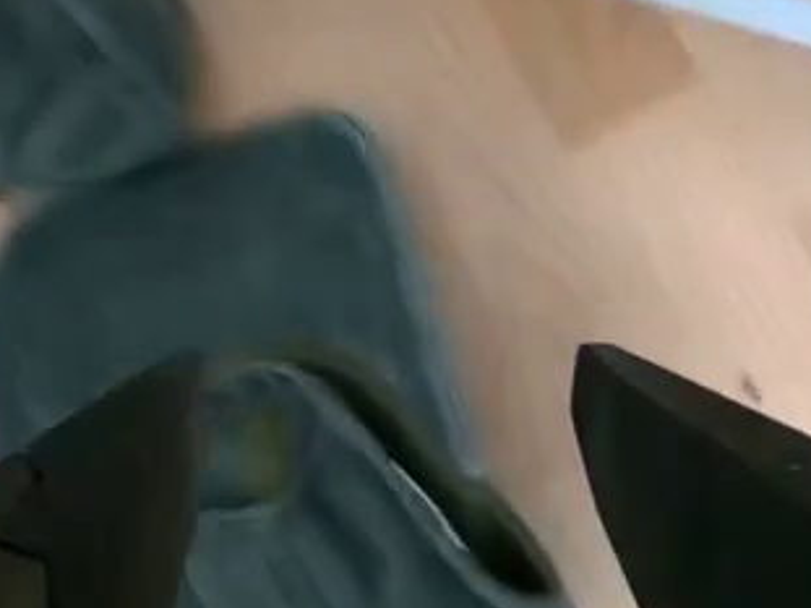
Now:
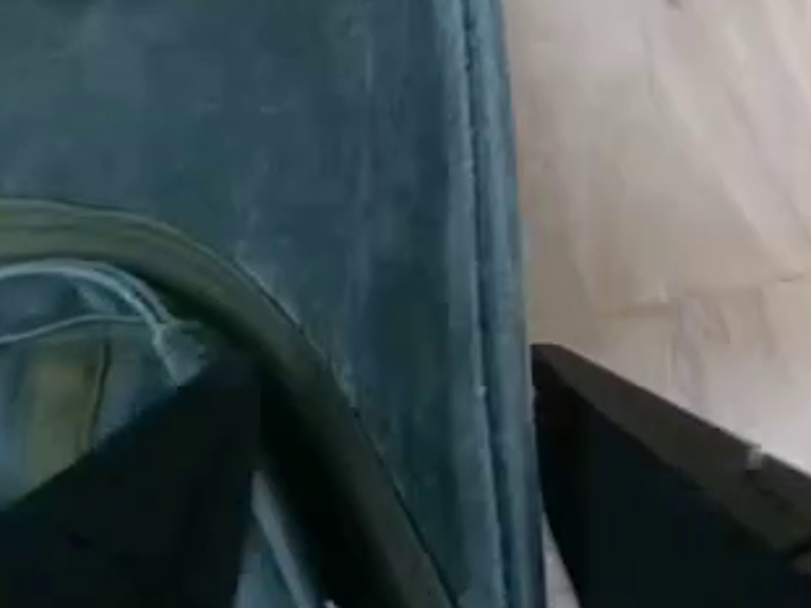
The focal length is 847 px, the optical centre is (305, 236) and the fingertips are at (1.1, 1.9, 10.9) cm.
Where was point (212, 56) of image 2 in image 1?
[306, 258]
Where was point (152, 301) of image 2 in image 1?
[297, 370]
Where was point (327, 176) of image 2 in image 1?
[363, 296]
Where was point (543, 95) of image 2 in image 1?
[460, 246]
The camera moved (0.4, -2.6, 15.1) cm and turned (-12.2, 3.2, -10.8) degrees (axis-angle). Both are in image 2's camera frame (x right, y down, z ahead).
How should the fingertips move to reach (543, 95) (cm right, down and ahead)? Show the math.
In image 1: (460, 246)
Lens distortion: small
Corrected for the turn = (460, 246) rotated by (12.2, -3.2, 10.8) degrees = (426, 90)
Parallax in x = 426 − 543 = -117 px
Pixels from centre = 426 − 305 = 121 px
Depth = (focal length × move right − pixels from centre × move ahead) ÷ parallax = (847 × 0.4 − 121 × 15.1) ÷ (-117) = (338.8 − 1827.1) ÷ (-117) = -1488.3 ÷ (-117) = 12.7 cm
Right of the camera = (x − centre x) × depth ÷ focal length = (543 − 305) × 12.7 ÷ 847 = 3.6 cm
Down from the camera = (y − centre y) × depth ÷ focal length = (95 − 236) × 12.7 ÷ 847 = -2.1 cm
From the fingertips = (right, down, depth) − fingertips = (3.6, -2.1, 12.7) − (1.1, 1.9, 10.9) = (2.5, -4.0, 1.8) cm
Between the fingers? no
